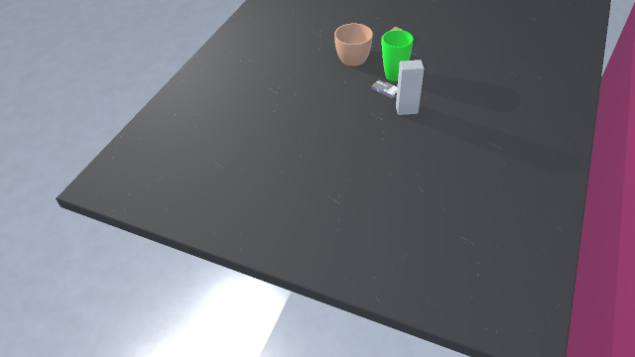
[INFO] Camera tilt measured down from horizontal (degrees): 48°
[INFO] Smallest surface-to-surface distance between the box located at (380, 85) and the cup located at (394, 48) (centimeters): 1.8 centimetres
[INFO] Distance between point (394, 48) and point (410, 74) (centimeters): 10.9 centimetres
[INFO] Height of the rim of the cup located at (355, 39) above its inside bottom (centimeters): 6.2 centimetres
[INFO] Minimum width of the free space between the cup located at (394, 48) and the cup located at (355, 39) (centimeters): 4.1 centimetres
